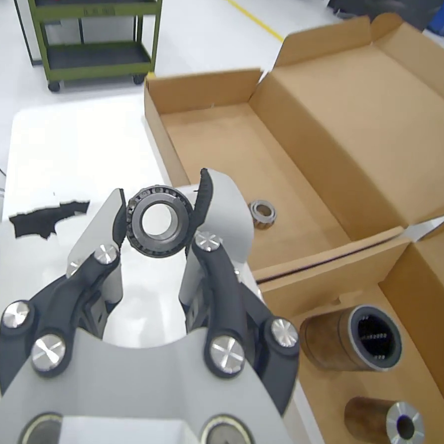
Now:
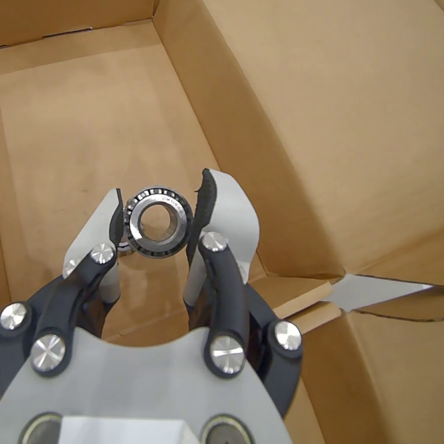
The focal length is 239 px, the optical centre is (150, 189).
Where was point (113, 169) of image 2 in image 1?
[244, 182]
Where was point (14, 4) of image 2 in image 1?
[180, 90]
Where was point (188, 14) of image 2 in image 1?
[279, 98]
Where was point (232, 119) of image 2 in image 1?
[317, 152]
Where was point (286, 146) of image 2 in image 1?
[357, 162]
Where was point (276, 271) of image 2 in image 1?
[362, 240]
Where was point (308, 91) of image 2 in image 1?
[362, 135]
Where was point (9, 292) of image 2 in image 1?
hidden
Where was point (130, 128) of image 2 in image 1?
[249, 160]
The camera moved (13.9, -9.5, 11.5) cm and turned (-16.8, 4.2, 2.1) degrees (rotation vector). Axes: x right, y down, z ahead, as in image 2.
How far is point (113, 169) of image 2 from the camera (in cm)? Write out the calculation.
Match in image 1: (244, 182)
Lens distortion: small
Corrected for the turn = (244, 182) rotated by (16.8, -4.2, -2.1) degrees = (227, 107)
Parallax in x = 227 - 113 = 114 px
Pixels from centre = 227 - 150 = 77 px
Depth = (focal length * move right - pixels from centre * move ahead) / parallax = (239 * 13.9 - 77 * 11.5) / 114 = (3322.1 - 885.5) / 114 = 2436.6 / 114 = 21.4 cm
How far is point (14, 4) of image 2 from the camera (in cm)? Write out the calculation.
Match in image 1: (180, 90)
Lens distortion: too large to triangulate
Depth by eye: about 20.8 cm
